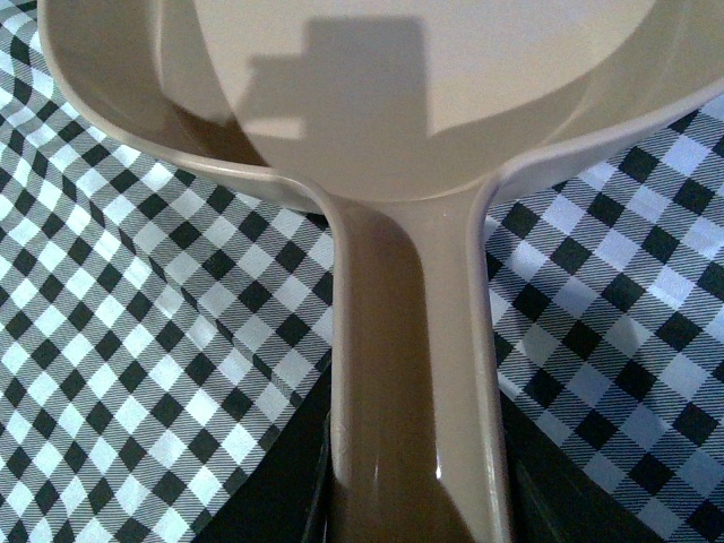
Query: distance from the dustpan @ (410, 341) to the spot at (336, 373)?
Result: 0.019 m
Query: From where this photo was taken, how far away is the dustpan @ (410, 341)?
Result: 0.092 m
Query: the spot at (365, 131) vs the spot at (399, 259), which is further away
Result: the spot at (365, 131)
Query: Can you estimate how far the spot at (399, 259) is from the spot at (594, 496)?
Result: 0.056 m
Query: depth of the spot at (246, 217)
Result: 0.176 m
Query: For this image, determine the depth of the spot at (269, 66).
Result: 0.169 m
